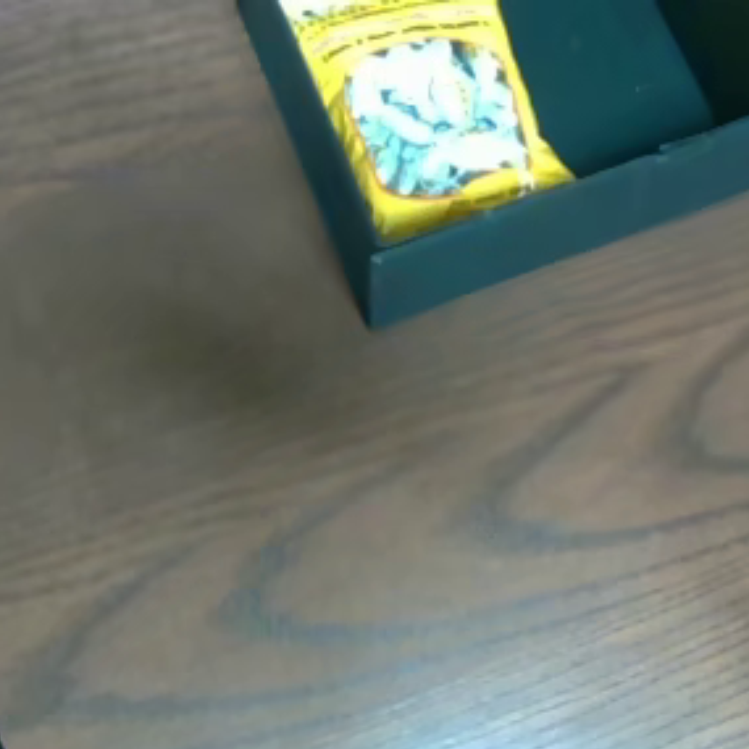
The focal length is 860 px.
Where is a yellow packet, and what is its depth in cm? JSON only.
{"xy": [406, 56], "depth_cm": 37.4}
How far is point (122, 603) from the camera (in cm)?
36.3
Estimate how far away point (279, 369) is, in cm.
38.4
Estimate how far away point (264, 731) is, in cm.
35.5
